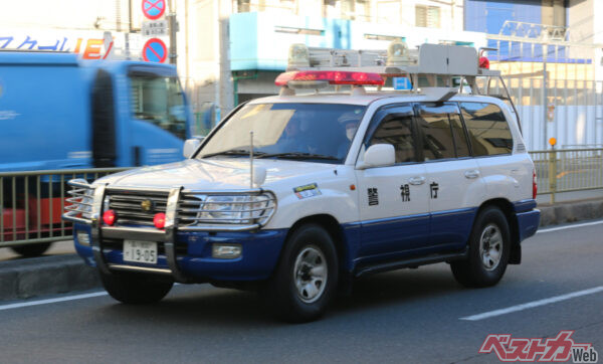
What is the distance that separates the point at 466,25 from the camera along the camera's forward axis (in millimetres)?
35781

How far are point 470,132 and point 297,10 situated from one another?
2089 cm

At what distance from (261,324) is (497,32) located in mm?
31863

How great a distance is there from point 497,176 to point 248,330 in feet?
10.6

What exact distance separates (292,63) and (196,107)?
40.4ft

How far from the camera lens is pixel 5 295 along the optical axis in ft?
26.0

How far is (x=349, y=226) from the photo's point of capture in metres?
7.10

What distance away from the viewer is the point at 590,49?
133 ft

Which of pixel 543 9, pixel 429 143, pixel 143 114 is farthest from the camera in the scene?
pixel 543 9

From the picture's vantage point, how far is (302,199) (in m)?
6.63

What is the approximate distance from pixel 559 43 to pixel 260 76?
49.2 feet

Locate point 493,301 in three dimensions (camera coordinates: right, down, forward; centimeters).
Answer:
(164, 102, 793)

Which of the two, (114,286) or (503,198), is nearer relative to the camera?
(114,286)

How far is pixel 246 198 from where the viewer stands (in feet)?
20.7

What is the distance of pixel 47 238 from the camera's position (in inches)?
359

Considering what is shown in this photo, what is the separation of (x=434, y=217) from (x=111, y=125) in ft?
19.2

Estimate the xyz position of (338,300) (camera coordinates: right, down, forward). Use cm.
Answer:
(31, 101, 794)

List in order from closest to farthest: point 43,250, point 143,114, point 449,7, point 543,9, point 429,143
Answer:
point 429,143, point 43,250, point 143,114, point 449,7, point 543,9

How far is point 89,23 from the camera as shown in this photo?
23.4 meters

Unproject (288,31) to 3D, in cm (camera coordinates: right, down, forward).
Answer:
(-37, -448, 2769)

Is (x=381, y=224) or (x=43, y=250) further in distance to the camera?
(x=43, y=250)

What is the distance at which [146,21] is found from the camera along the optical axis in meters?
15.1

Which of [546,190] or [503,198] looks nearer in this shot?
[503,198]
